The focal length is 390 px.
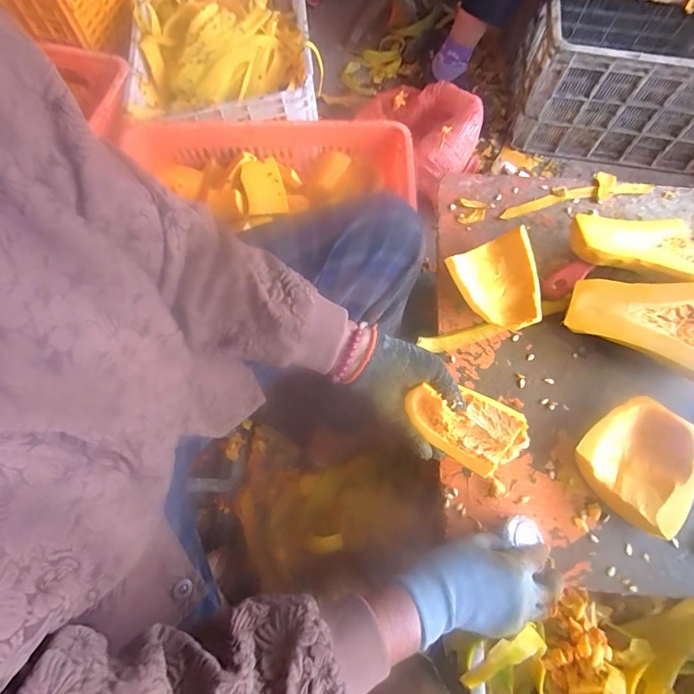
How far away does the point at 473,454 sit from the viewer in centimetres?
42.6

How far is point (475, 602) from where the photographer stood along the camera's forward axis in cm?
33.7

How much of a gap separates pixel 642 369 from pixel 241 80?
86.1 cm

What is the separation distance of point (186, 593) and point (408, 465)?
1.463 feet

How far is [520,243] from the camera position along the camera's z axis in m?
0.536

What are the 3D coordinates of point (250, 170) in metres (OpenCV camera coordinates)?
(-0.175, -0.321, 0.701)

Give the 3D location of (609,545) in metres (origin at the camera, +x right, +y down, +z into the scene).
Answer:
(0.297, 0.224, 0.436)

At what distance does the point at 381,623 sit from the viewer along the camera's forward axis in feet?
1.018

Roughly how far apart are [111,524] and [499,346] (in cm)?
47.5

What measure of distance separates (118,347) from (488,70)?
132.7 cm

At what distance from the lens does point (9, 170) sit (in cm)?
16.2

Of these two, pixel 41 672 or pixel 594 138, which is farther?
pixel 594 138

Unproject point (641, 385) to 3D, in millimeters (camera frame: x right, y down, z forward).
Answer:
(383, 49, 501)

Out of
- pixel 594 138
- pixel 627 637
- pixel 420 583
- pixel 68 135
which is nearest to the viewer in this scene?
pixel 68 135

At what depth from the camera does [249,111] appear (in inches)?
28.19

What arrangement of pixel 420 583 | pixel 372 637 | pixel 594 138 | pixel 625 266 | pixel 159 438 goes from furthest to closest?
1. pixel 594 138
2. pixel 625 266
3. pixel 420 583
4. pixel 372 637
5. pixel 159 438

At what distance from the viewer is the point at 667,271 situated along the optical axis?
49.7 centimetres

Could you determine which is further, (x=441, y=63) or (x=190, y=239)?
(x=441, y=63)

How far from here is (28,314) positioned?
192 mm

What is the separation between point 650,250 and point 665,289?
0.069m

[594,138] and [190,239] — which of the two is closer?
[190,239]

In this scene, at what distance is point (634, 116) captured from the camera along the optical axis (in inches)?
36.04

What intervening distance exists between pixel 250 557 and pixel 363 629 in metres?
0.403
